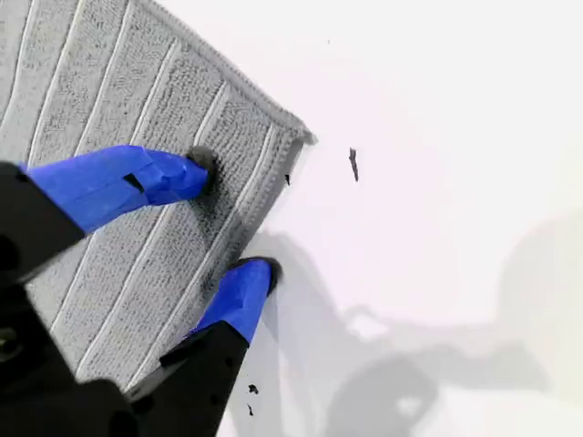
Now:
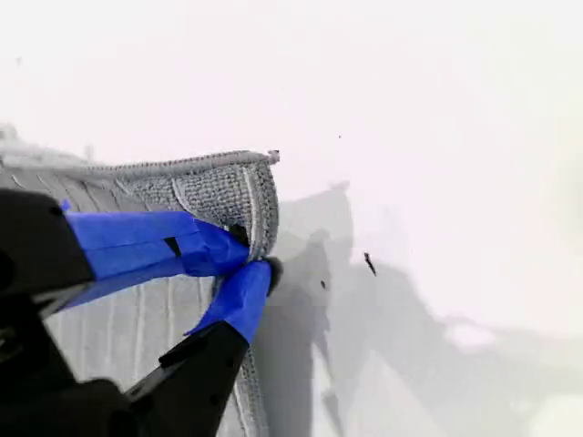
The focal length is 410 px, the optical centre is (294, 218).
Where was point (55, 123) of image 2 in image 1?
out of view
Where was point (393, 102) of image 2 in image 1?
out of view
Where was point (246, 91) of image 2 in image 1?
out of view
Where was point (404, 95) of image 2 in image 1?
out of view
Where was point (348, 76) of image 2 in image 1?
out of view
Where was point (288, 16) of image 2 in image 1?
out of view
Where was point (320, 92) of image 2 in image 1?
out of view
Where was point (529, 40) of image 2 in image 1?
out of view
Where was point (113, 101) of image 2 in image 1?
out of view
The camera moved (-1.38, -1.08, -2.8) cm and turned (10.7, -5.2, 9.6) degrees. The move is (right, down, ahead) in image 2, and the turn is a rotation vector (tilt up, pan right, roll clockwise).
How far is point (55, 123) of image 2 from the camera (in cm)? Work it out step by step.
Match in image 1: out of view, so can't triangulate
Estimated depth ≈ 24.0 cm
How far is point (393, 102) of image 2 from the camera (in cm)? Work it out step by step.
Match in image 1: out of view, so can't triangulate
Estimated depth ≈ 17.5 cm
